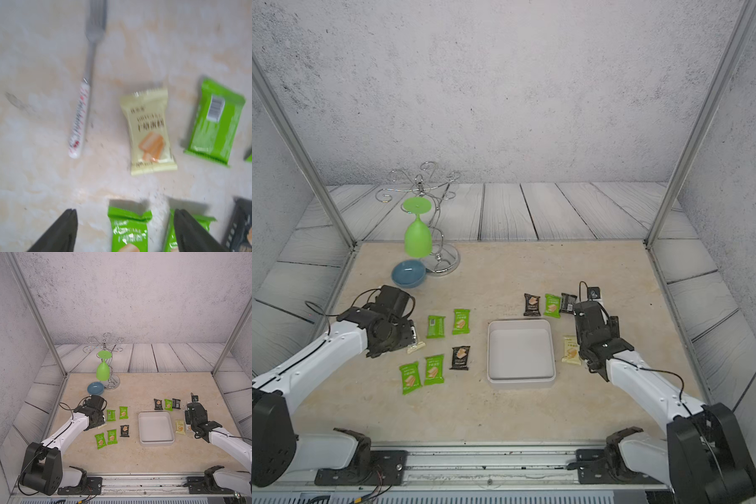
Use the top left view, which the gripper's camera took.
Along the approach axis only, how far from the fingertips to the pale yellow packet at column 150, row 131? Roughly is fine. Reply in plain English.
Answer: The approach depth from the fingertips to the pale yellow packet at column 150, row 131 is about 8 centimetres.
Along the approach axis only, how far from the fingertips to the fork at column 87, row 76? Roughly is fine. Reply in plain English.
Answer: The approach depth from the fingertips to the fork at column 87, row 76 is about 11 centimetres.
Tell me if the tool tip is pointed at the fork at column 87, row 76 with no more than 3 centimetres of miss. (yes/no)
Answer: no
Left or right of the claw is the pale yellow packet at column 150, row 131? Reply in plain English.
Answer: Measured against the claw, the pale yellow packet at column 150, row 131 lies right.
